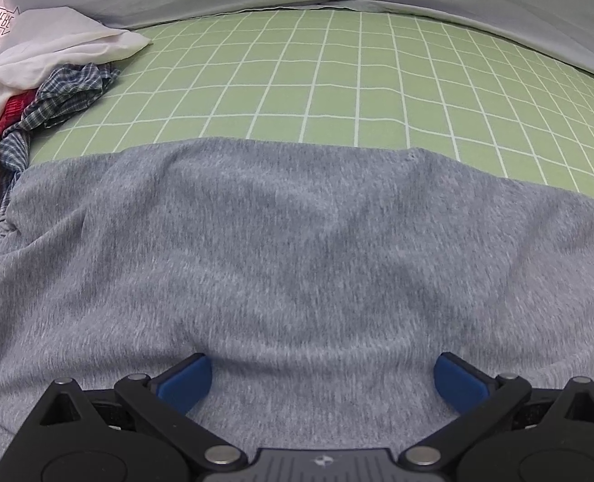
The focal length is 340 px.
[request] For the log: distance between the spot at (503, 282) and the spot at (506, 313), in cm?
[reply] Somewhere around 1.7 cm.
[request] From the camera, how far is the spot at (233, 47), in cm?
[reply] About 33.1 cm from the camera.
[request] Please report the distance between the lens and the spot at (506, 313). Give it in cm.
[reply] Approximately 14.4 cm.
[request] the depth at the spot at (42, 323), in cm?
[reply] Depth: 15.2 cm.
